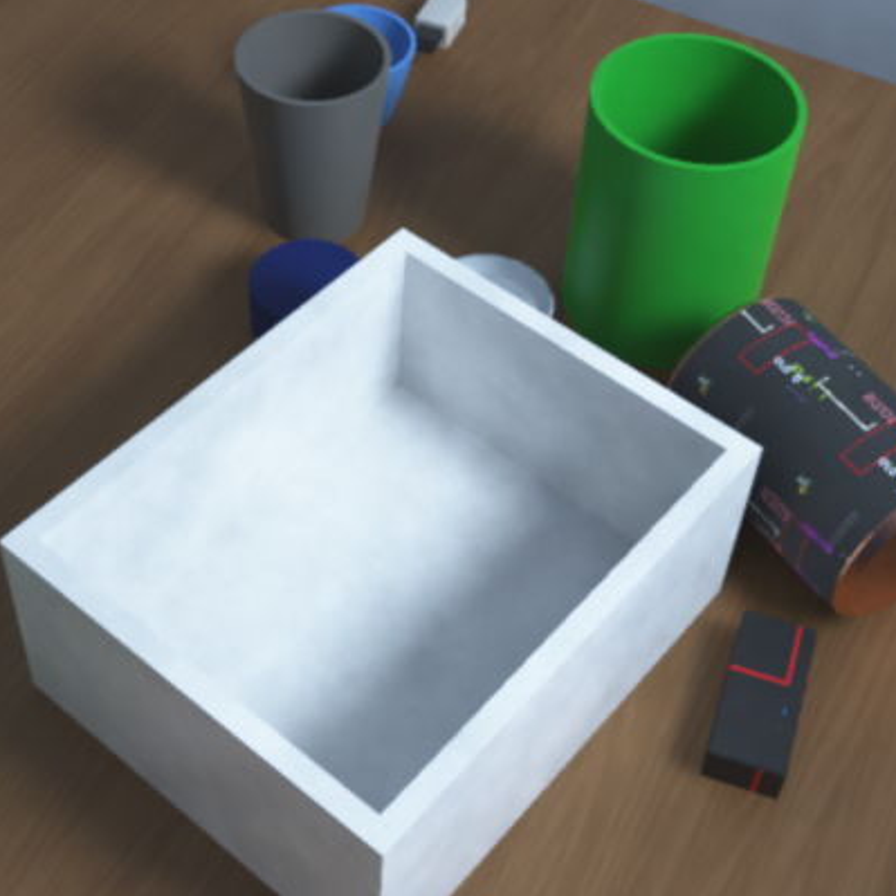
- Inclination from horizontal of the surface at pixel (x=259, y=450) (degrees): 90 deg
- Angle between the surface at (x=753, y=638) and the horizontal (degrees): 1 deg
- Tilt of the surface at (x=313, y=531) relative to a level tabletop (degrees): 0 deg
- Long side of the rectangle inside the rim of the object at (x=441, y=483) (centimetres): 18.4 centimeters
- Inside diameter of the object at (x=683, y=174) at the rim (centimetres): 8.0 centimeters
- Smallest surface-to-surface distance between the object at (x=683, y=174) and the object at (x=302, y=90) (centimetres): 8.7 centimeters
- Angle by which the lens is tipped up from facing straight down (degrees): 40 deg
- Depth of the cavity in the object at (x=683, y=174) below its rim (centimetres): 11.0 centimeters
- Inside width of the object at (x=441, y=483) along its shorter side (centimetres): 14.7 centimeters
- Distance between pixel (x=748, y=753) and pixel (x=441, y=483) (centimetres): 16.1 centimeters
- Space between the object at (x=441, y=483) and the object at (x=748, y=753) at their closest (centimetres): 1.6 centimeters
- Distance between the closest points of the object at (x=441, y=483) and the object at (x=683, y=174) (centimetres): 7.2 centimeters
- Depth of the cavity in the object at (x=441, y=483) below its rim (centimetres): 7.8 centimeters
